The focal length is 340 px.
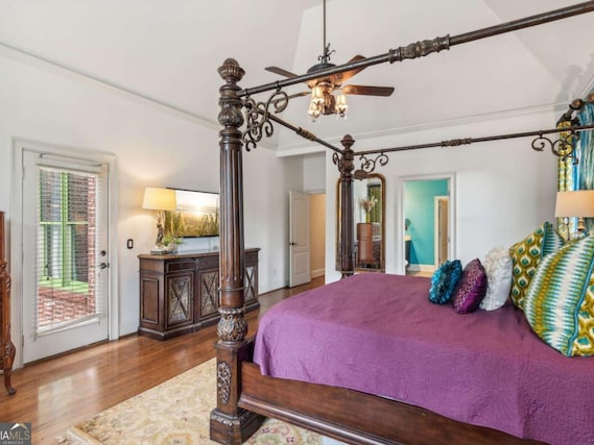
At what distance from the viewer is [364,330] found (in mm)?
1674

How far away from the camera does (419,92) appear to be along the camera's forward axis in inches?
188

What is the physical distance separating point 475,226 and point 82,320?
5004mm

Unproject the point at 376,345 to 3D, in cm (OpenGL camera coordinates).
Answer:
(38, -59, -162)

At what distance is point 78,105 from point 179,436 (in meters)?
3.25

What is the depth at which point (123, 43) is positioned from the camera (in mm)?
3477

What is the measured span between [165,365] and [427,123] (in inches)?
184

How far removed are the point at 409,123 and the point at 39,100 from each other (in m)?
4.61

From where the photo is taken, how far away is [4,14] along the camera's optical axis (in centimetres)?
277

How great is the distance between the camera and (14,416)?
2.27m

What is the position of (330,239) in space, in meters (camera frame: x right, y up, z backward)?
(0.58, -0.29, -5.86)

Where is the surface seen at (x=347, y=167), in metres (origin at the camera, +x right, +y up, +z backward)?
(0.50, 0.55, -3.36)

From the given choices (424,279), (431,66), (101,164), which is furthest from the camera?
(431,66)

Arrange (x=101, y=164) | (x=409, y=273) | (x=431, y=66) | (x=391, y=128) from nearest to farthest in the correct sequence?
(x=101, y=164) < (x=431, y=66) < (x=391, y=128) < (x=409, y=273)

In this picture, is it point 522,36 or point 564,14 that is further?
point 522,36

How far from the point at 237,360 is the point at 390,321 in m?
0.90

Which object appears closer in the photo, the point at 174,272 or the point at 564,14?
the point at 564,14

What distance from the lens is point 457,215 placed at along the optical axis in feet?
15.9

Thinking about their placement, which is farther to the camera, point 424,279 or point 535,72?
point 535,72

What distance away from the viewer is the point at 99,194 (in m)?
3.68

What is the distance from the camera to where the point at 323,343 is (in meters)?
1.74

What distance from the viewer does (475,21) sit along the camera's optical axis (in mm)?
3851

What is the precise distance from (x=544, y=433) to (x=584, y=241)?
0.80m
